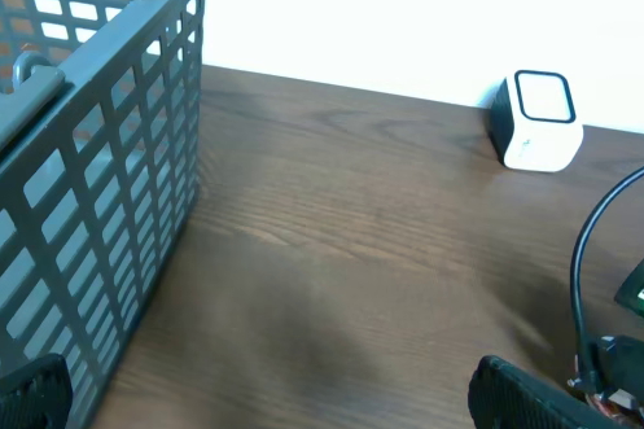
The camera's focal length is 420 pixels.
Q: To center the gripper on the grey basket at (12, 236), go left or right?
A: left
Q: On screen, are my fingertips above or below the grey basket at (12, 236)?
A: below
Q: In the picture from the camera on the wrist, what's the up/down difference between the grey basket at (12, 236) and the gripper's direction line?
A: up: 2 mm
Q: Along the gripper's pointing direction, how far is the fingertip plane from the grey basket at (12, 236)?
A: 66 mm
